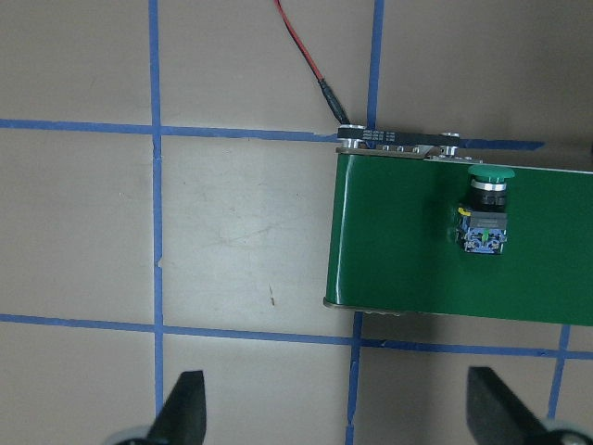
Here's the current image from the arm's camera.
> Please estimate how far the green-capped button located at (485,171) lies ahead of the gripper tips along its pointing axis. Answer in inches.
9.1 in
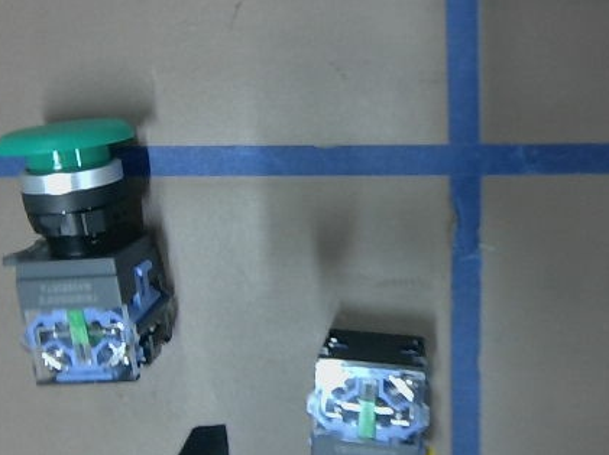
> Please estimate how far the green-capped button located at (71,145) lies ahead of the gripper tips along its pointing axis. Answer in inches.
1.5 in
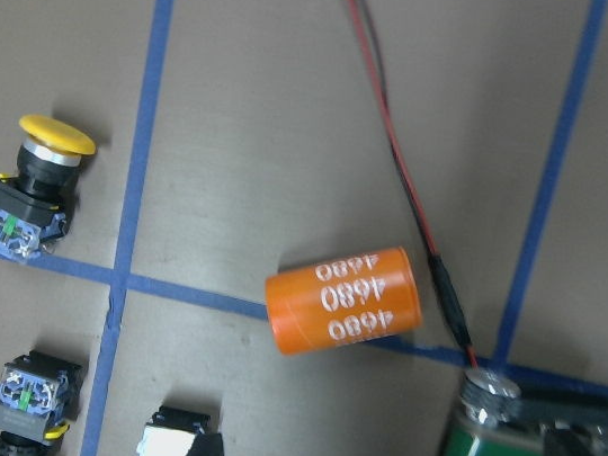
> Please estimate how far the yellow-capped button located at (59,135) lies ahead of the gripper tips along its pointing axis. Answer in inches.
4.3 in
